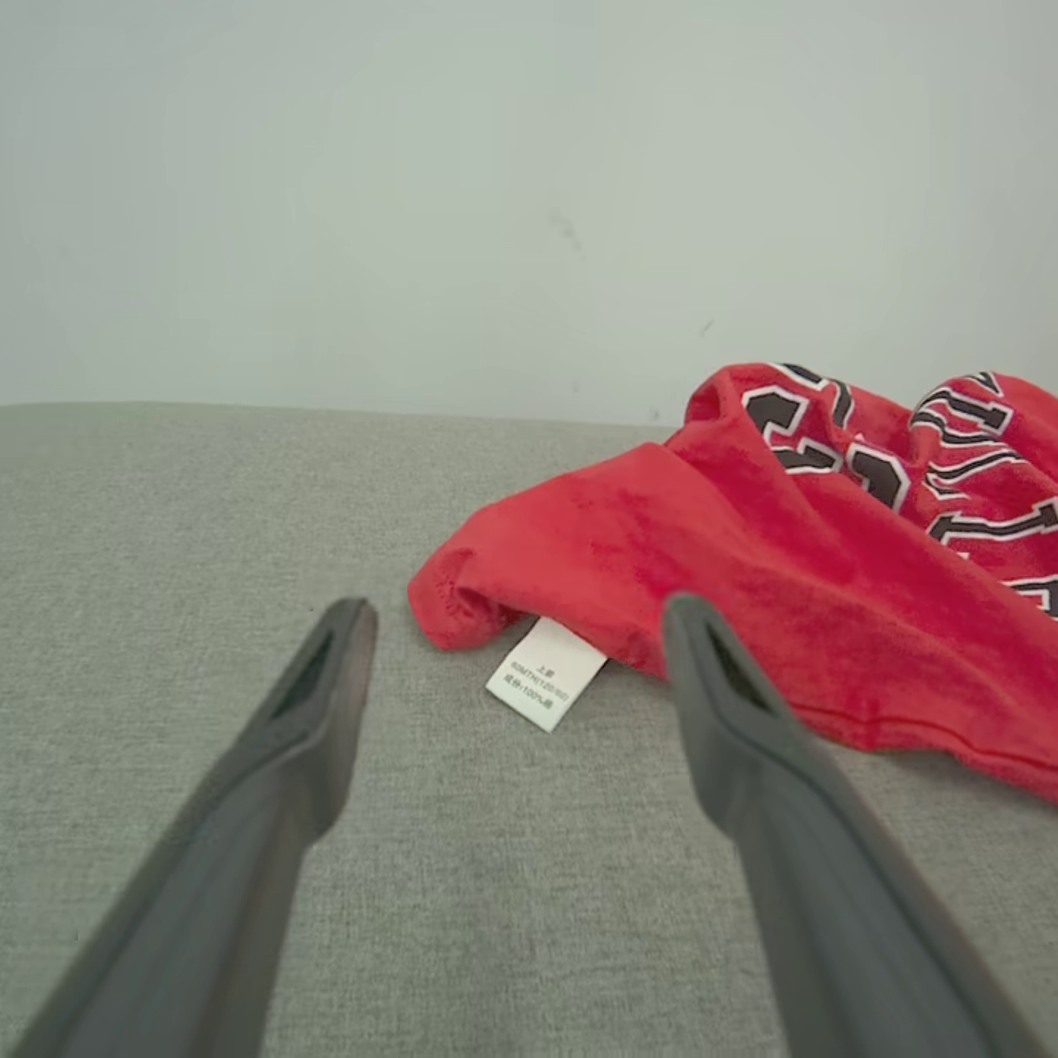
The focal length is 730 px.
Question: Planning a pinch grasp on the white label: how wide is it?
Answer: 24 mm

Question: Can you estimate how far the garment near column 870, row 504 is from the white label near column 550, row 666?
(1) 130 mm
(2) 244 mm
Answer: (1) 130 mm

